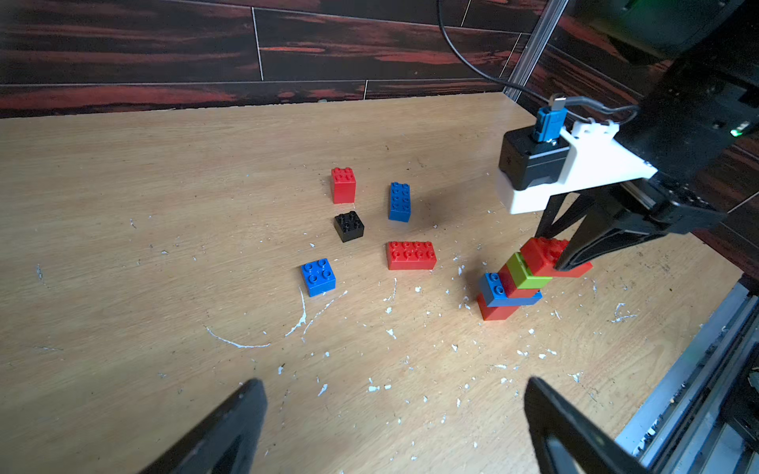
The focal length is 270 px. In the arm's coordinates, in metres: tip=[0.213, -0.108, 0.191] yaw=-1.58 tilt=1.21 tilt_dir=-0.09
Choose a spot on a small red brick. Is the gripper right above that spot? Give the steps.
Small red brick: pixel (343, 185)
Spot straight below the gripper: (345, 450)
Error right in the picture ≈ -0.036 m
Error up in the picture ≈ 0.285 m
Picture right, in the arm's axes = (cos(yaw), sin(yaw)) = (cos(-1.58), sin(-1.58)) = (-0.009, -1.000)
Picture up, in the arm's axes = (-sin(yaw), cos(yaw)) = (1.000, -0.009)
Move = error right × picture right + error up × picture up = -0.036 × (-0.009, -1.000) + 0.285 × (1.000, -0.009) = (0.285, 0.033) m
New position = tip + move = (0.213, -0.108) + (0.285, 0.033) = (0.498, -0.075) m
Length of the move = √(0.285² + 0.033²) = 0.287 m
Lined up (within 0.02 m)? 0.287 ≥ 0.02, so no
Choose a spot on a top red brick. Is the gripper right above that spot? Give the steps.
Top red brick: pixel (542, 255)
Spot straight below the gripper: (345, 450)
Error right in the picture ≈ 0.164 m
Error up in the picture ≈ 0.133 m
Picture right, in the arm's axes = (cos(yaw), sin(yaw)) = (cos(-1.58), sin(-1.58)) = (-0.009, -1.000)
Picture up, in the arm's axes = (-sin(yaw), cos(yaw)) = (1.000, -0.009)
Move = error right × picture right + error up × picture up = 0.164 × (-0.009, -1.000) + 0.133 × (1.000, -0.009) = (0.132, -0.165) m
New position = tip + move = (0.213, -0.108) + (0.132, -0.165) = (0.345, -0.273) m
Length of the move = √(0.132² + (-0.165)²) = 0.211 m
Lined up (within 0.02 m)? 0.211 ≥ 0.02, so no
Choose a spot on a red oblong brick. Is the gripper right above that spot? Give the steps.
Red oblong brick: pixel (410, 255)
Spot straight below the gripper: (345, 450)
Error right in the picture ≈ 0.063 m
Error up in the picture ≈ 0.192 m
Picture right, in the arm's axes = (cos(yaw), sin(yaw)) = (cos(-1.58), sin(-1.58)) = (-0.009, -1.000)
Picture up, in the arm's axes = (-sin(yaw), cos(yaw)) = (1.000, -0.009)
Move = error right × picture right + error up × picture up = 0.063 × (-0.009, -1.000) + 0.192 × (1.000, -0.009) = (0.191, -0.065) m
New position = tip + move = (0.213, -0.108) + (0.191, -0.065) = (0.404, -0.173) m
Length of the move = √(0.191² + (-0.065)²) = 0.202 m
Lined up (within 0.02 m)? 0.202 ≥ 0.02, so no
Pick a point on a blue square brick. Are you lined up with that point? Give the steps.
Blue square brick: pixel (319, 277)
Spot straight below the gripper: (345, 450)
Error right in the picture ≈ -0.046 m
Error up in the picture ≈ 0.147 m
Picture right, in the arm's axes = (cos(yaw), sin(yaw)) = (cos(-1.58), sin(-1.58)) = (-0.009, -1.000)
Picture up, in the arm's axes = (-sin(yaw), cos(yaw)) = (1.000, -0.009)
Move = error right × picture right + error up × picture up = -0.046 × (-0.009, -1.000) + 0.147 × (1.000, -0.009) = (0.147, 0.045) m
New position = tip + move = (0.213, -0.108) + (0.147, 0.045) = (0.360, -0.063) m
Length of the move = √(0.147² + 0.045²) = 0.154 m
Lined up (within 0.02 m)? 0.154 ≥ 0.02, so no
